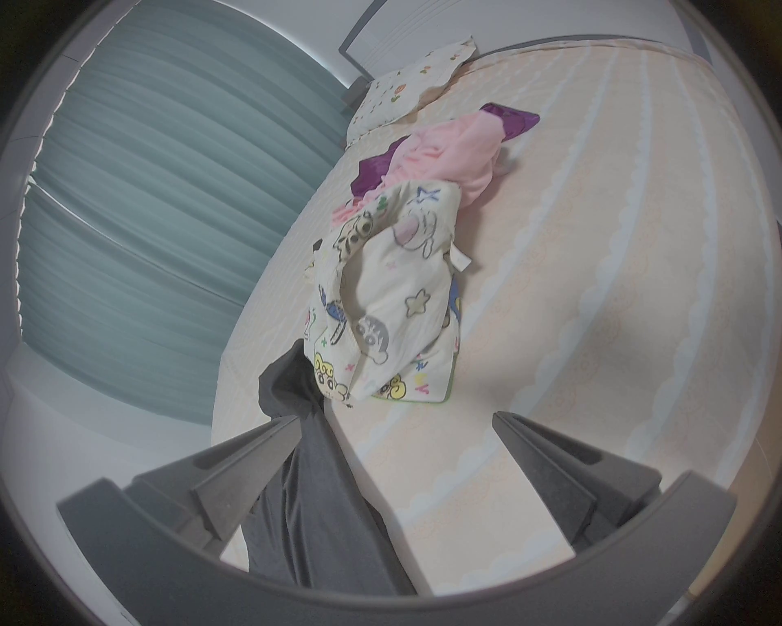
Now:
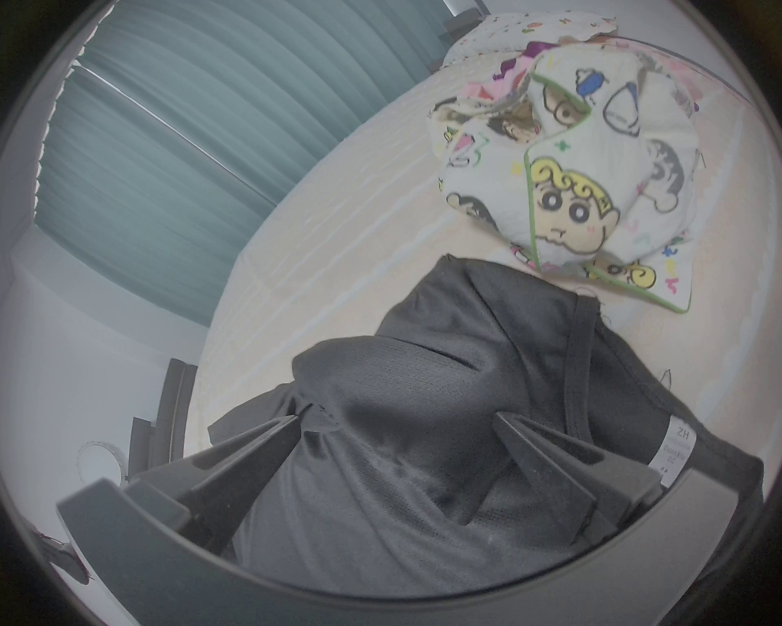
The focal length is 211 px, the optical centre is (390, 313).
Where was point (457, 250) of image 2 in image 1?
hidden
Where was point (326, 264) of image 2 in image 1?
hidden
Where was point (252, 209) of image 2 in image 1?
[223, 311]
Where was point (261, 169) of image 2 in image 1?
[222, 275]
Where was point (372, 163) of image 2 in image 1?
[296, 282]
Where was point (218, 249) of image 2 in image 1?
[200, 352]
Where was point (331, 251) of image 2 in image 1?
hidden
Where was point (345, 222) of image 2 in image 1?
[284, 344]
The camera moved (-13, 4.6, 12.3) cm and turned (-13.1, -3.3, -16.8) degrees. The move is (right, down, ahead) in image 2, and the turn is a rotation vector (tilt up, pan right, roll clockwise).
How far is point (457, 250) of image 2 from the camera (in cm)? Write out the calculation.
In image 1: hidden, so can't triangulate
Depth by eye ≈ 16.5 cm
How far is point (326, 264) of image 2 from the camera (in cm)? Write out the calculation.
In image 1: hidden, so can't triangulate
Depth by eye ≈ 28.7 cm
